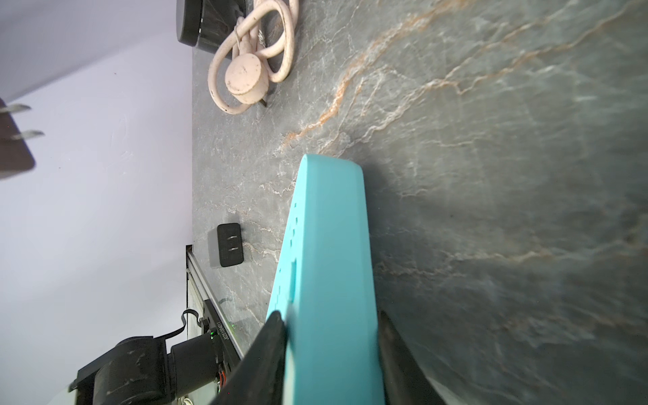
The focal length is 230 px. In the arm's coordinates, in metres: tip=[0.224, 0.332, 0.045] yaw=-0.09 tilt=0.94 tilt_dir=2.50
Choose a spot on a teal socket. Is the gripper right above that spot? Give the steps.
Teal socket: at (329, 262)
Spot straight below the gripper: (384, 297)
Error right in the image ≈ 0.006 m (as if seen from straight overhead; perspective puts the point's pixel left of the landing spot)
Error up in the image ≈ 0.028 m
Image right, in the arm's axes = (cos(yaw), sin(yaw)) = (cos(-0.09), sin(-0.09)) = (0.996, -0.090)
Image up, in the arm's axes = (-sin(yaw), cos(yaw)) = (0.090, 0.996)
Move = error right · image right + error up · image up = 0.006 · (0.996, -0.090) + 0.028 · (0.090, 0.996) = (0.008, 0.027) m
Target = tip + move = (0.224, 0.332) + (0.008, 0.027) = (0.232, 0.359) m
Distance to move = √(0.008² + 0.027²) = 0.028 m
Lined up (within 0.02 m)? 0.028 ≥ 0.02, so no
